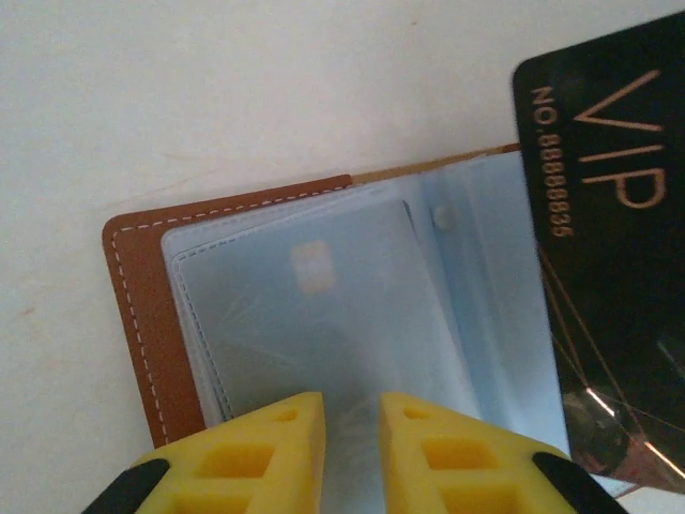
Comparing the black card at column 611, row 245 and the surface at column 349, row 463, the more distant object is the surface at column 349, row 463.
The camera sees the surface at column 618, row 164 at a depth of 2.4in.
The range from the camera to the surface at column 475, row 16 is 4.6in.
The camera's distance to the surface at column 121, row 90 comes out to 3.7in.
